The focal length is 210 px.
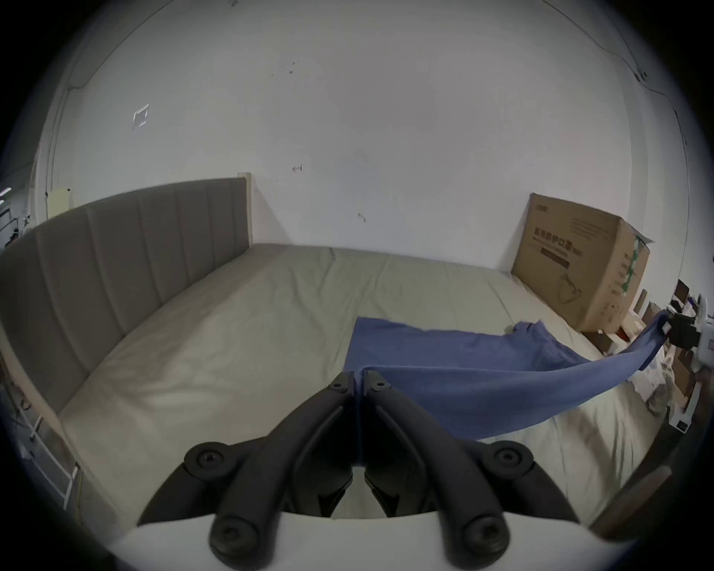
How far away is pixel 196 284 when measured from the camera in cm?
60.2

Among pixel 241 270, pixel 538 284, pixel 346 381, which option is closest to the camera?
pixel 346 381

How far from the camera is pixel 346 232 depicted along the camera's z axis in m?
1.043

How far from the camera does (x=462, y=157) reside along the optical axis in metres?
0.832

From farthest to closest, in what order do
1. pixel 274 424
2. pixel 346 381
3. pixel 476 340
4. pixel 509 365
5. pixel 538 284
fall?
pixel 538 284 > pixel 476 340 > pixel 509 365 > pixel 274 424 > pixel 346 381

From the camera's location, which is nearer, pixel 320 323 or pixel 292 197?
pixel 320 323

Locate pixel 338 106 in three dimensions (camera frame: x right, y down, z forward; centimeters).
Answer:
(-9.0, -84.6, 75.7)

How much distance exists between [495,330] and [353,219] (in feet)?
2.594

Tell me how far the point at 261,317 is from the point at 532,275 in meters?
1.243

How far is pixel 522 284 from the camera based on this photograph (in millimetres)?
907

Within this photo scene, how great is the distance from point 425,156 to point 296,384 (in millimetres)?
1036

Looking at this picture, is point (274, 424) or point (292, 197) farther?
point (292, 197)

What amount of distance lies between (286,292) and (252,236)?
645 mm

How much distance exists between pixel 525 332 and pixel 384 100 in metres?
1.103

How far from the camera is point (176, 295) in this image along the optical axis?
52.8cm

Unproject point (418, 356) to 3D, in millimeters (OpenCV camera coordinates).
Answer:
(129, 148, 419)

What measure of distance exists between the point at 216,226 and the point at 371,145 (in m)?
0.769

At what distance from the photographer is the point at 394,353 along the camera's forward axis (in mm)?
424

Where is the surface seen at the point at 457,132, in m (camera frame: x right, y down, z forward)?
(0.489, -0.747, 0.773)

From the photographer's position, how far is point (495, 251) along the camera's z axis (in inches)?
40.70

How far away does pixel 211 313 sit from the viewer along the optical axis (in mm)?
478

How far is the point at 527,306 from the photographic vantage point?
68.2 centimetres

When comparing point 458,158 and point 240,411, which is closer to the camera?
point 240,411
